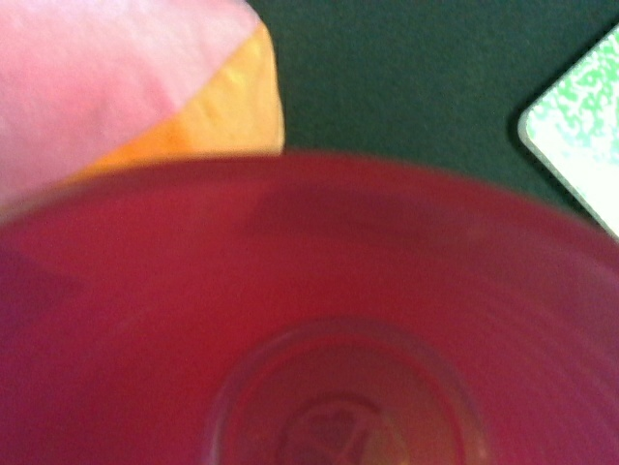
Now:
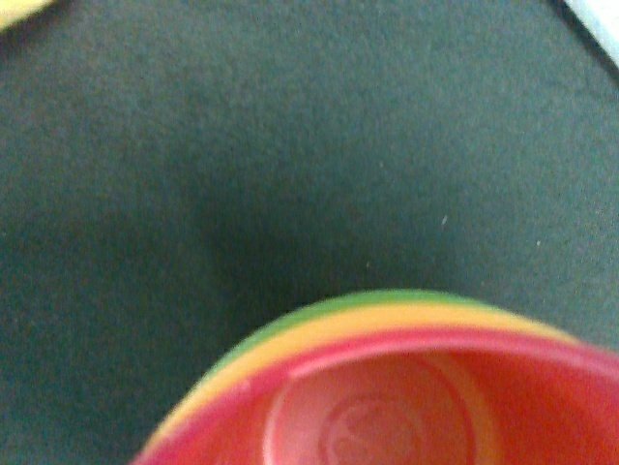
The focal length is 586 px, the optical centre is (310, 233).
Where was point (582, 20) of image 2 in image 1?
[566, 187]
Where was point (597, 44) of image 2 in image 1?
[577, 201]
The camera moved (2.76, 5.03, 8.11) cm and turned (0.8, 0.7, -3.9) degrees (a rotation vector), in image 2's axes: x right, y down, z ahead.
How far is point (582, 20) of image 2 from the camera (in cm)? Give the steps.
Same point in image 1: (566, 187)
Lens distortion: small
Corrected for the turn = (566, 187) rotated by (-0.8, -0.7, 3.9) degrees = (560, 213)
Shift in y = 213 - 20 = 193 px
Pixels from centre = 213 - 233 = -20 px
Depth = (focal length * move down - pixels from centre * move ahead) / shift = (586 * 5.03 - (-20) * 8.11) / 193 = (2947.58 - (-162.2)) / 193 = 3109.78 / 193 = 16.1 cm
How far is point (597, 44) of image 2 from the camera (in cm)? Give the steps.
Same point in image 1: (577, 201)
Lens distortion: small
Corrected for the turn = (577, 201) rotated by (-0.8, -0.7, 3.9) degrees = (570, 227)
Shift in y = 227 - 44 = 183 px
Pixels from centre = 227 - 233 = -6 px
Depth = (focal length * move down - pixels from centre * move ahead) / shift = (586 * 5.03 - (-6) * 8.11) / 183 = (2947.58 - (-48.66)) / 183 = 2996.24 / 183 = 16.4 cm
